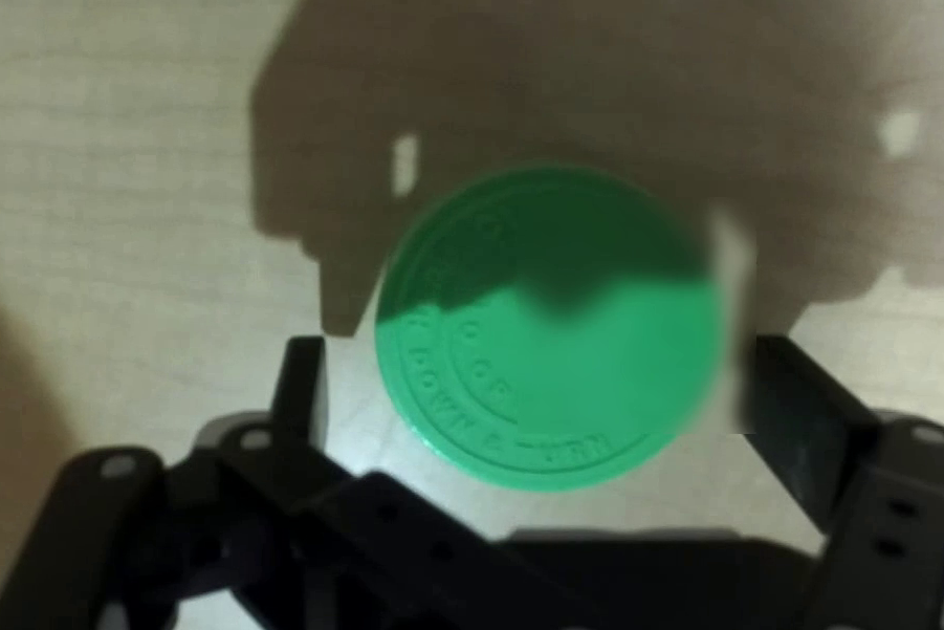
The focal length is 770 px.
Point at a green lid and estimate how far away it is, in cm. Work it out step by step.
Location: (551, 306)
Edges: (431, 446), (665, 211)
Span in pixels = sqrt((665 - 431)^2 + (446 - 211)^2) = 332 px
Physical span ≈ 6.9 cm
Distance = focal length * physical span / span in pixels = 770 * 6.9 / 332 = 16.0 cm
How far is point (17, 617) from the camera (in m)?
0.08
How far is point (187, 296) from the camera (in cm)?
17.8
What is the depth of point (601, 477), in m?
0.17
